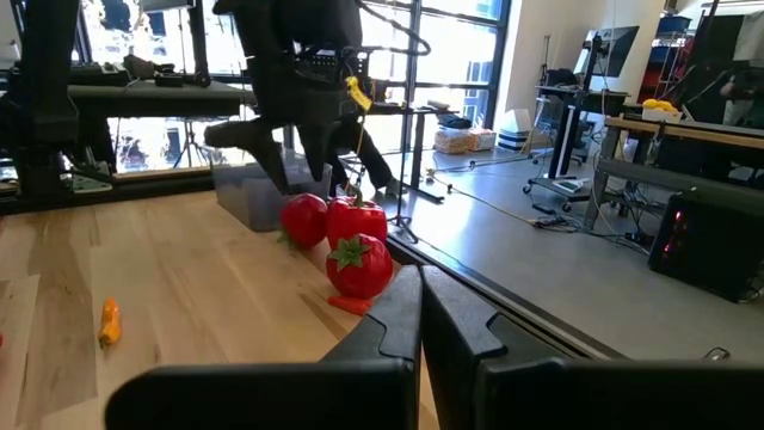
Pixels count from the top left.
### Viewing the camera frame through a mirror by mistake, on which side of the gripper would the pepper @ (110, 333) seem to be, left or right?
right

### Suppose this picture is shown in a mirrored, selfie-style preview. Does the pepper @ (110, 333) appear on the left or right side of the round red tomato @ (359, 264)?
right

